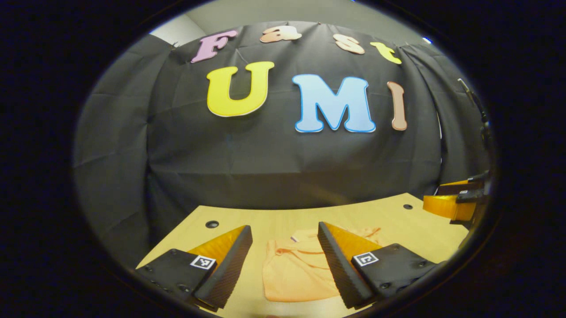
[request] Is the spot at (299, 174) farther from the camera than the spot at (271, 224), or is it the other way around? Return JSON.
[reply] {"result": "spot at (299, 174)"}
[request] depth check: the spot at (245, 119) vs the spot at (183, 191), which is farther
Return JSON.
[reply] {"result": "spot at (183, 191)"}
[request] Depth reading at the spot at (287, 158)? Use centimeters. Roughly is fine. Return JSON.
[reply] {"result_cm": 58}
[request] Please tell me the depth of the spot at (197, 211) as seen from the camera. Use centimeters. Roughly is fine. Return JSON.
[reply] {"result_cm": 57}
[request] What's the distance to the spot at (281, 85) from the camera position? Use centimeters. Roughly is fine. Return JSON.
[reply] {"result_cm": 51}
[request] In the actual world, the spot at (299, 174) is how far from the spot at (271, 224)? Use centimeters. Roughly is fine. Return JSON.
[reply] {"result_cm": 26}
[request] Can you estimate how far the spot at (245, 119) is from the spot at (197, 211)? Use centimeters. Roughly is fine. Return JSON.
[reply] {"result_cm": 54}
